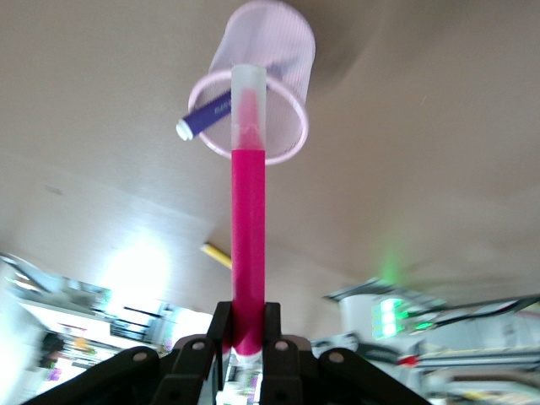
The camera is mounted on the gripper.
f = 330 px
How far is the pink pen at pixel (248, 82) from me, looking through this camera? 14 centimeters
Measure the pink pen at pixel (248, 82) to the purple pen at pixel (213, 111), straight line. 10 centimeters
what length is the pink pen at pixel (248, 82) 13 centimeters
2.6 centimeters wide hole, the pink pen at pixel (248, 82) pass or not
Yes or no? yes
